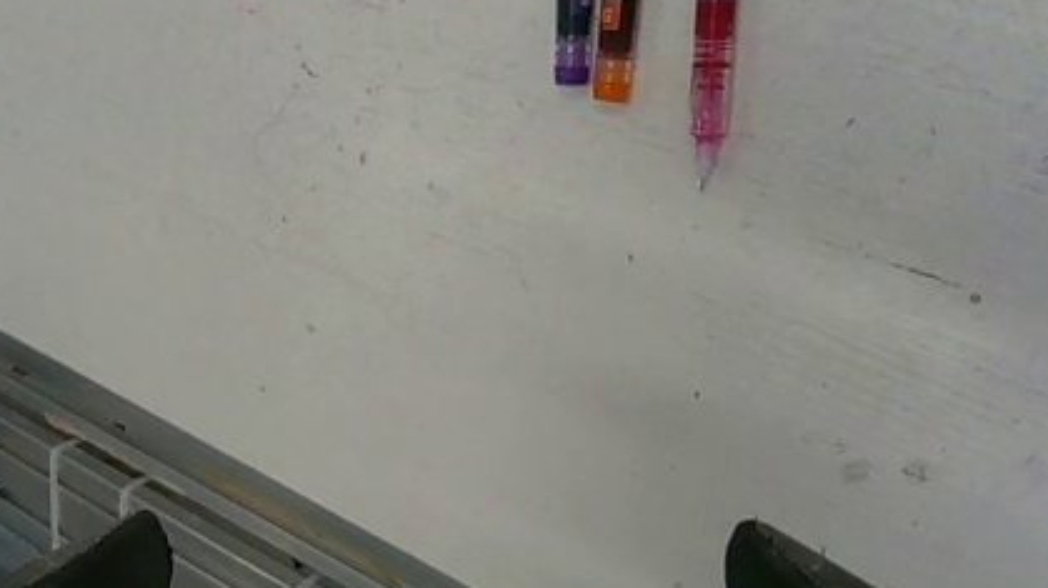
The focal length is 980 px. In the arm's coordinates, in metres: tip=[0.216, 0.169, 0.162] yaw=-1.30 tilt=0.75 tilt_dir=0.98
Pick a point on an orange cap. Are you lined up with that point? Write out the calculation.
Orange cap: pixel (616, 71)
Where the gripper would land, going straight down: (744, 336)
Gap right in the picture ≈ -0.037 m
Gap up in the picture ≈ 0.068 m
Picture right, in the arm's axes = (cos(yaw), sin(yaw)) = (cos(-1.30), sin(-1.30)) = (0.267, -0.964)
Picture up, in the arm's axes = (-sin(yaw), cos(yaw)) = (0.964, 0.267)
Move = gap right * picture right + gap up * picture up = -0.037 * (0.267, -0.964) + 0.068 * (0.964, 0.267) = (0.056, 0.054) m
Goal = tip + move = (0.216, 0.169) + (0.056, 0.054) = (0.272, 0.223) m
Length of the move = sqrt(0.056^2 + 0.054^2) = 0.078 m
Lined up (within 0.02 m)? 0.078 >= 0.02, so no
